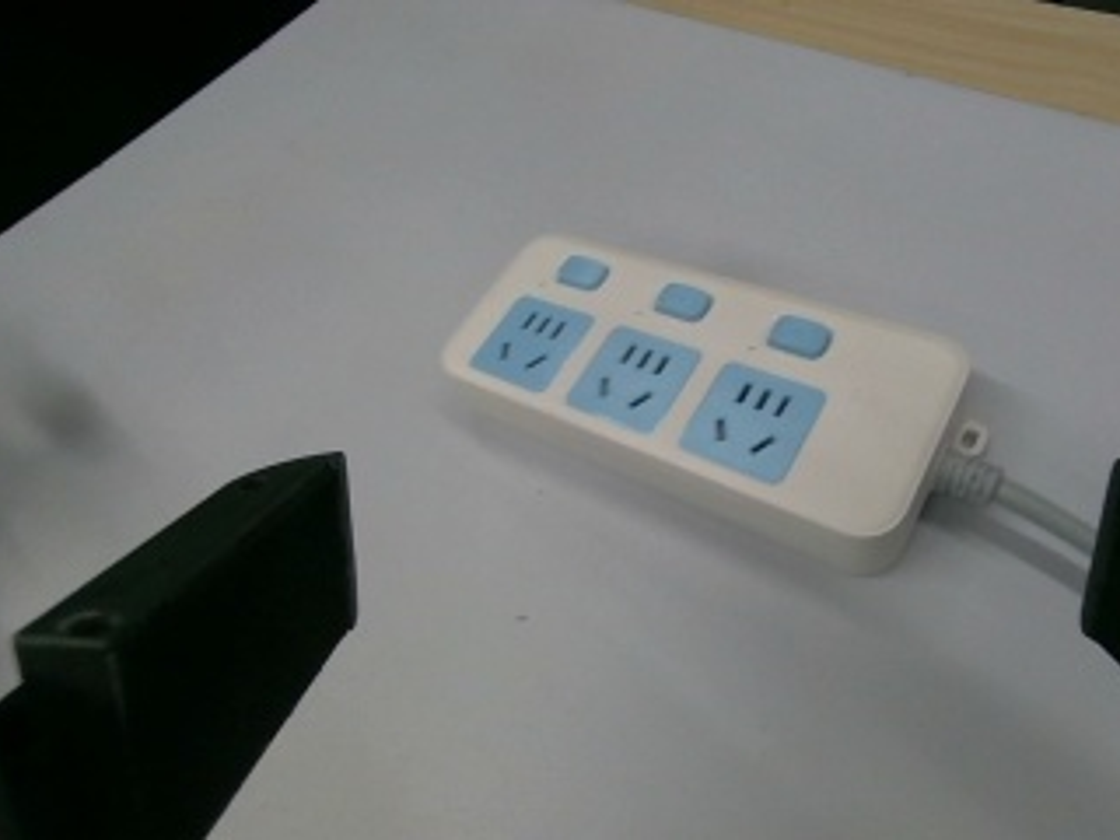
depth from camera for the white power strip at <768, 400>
225 mm.
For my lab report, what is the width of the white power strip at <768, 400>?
72 mm.
